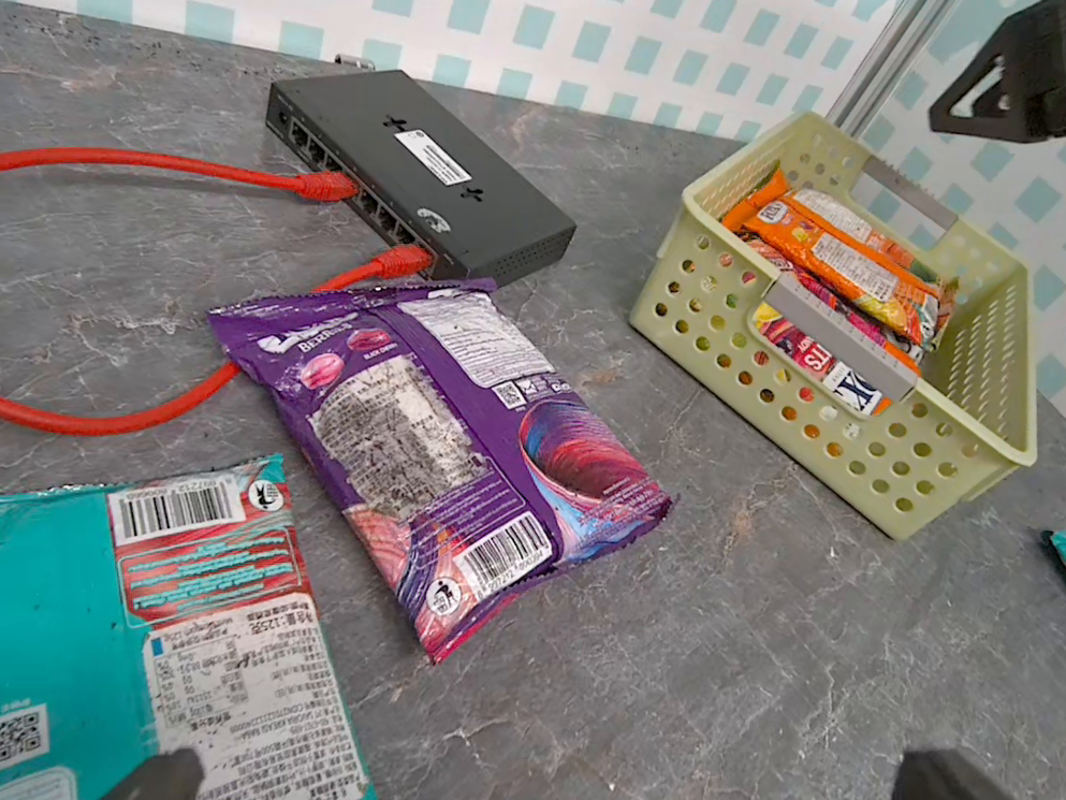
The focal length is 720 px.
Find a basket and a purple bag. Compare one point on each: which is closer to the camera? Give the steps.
Basket: at (947, 440), depth ≈ 35.4 cm
Purple bag: at (481, 480), depth ≈ 27.4 cm
Comparison: 27.4 < 35.4
Answer: purple bag
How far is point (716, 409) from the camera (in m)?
0.413
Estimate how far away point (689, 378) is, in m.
0.422
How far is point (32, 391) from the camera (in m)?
0.255
